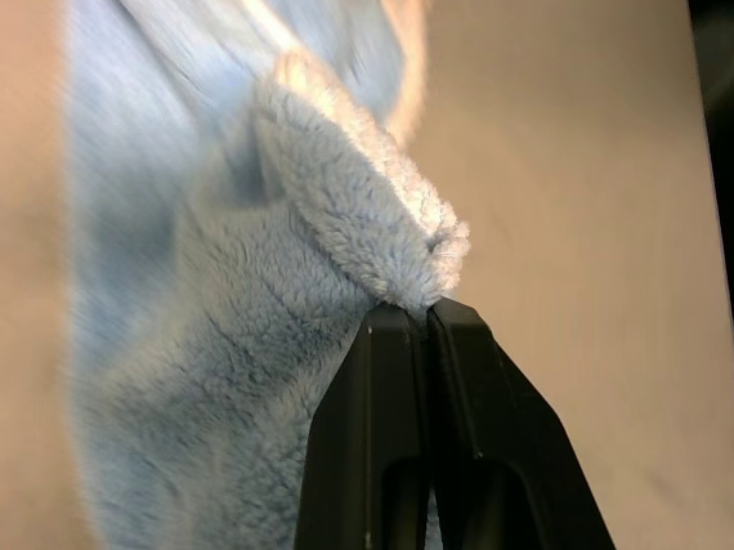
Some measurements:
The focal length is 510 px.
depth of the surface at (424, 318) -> It's about 8.5 centimeters away.
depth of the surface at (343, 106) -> It's about 10.5 centimeters away.
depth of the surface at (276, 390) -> It's about 9.4 centimeters away.
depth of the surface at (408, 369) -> It's about 7.1 centimeters away.
